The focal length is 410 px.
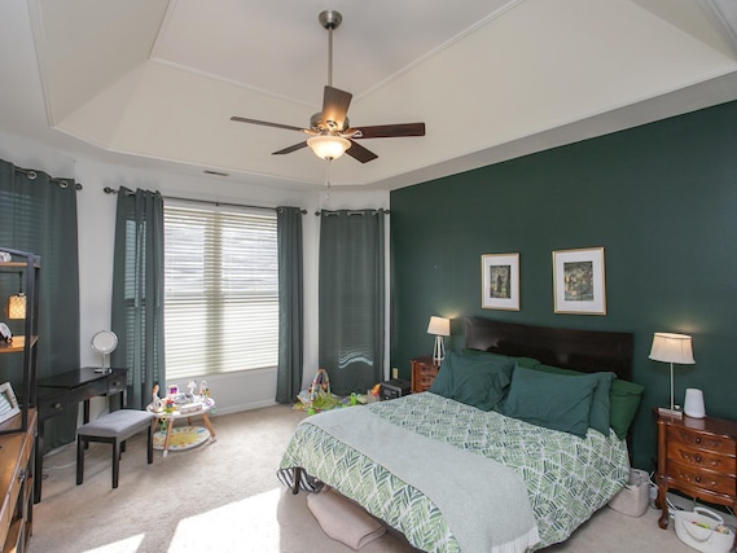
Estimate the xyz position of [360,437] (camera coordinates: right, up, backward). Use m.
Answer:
(-0.05, -1.06, -2.69)

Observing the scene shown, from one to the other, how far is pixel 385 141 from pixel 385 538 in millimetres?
3627

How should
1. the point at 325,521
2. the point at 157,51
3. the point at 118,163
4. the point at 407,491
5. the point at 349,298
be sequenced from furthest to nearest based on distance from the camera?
the point at 349,298 > the point at 118,163 > the point at 157,51 > the point at 325,521 > the point at 407,491

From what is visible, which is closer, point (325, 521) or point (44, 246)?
point (325, 521)

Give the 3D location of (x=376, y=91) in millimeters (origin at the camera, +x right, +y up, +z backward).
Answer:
(73, 1769, -3913)

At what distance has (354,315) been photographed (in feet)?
17.6

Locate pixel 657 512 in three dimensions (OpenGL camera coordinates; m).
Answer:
(2.01, -1.64, -2.86)

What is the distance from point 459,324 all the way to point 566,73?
2.60 meters

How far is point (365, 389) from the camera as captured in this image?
533 centimetres

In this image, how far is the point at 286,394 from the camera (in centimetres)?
512

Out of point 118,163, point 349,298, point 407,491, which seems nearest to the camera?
point 407,491

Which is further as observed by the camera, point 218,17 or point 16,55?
point 218,17

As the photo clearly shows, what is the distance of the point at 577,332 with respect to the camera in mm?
3483

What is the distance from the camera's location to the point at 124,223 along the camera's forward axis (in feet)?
13.5

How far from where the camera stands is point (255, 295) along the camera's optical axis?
16.7 ft

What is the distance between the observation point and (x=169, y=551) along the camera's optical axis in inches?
94.5

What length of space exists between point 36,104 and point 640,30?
4.04 metres

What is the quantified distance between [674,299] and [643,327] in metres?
0.29

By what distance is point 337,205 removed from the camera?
5505mm

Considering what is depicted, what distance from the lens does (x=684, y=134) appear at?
296 cm

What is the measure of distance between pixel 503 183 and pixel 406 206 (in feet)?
4.61

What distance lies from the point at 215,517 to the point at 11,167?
319 cm
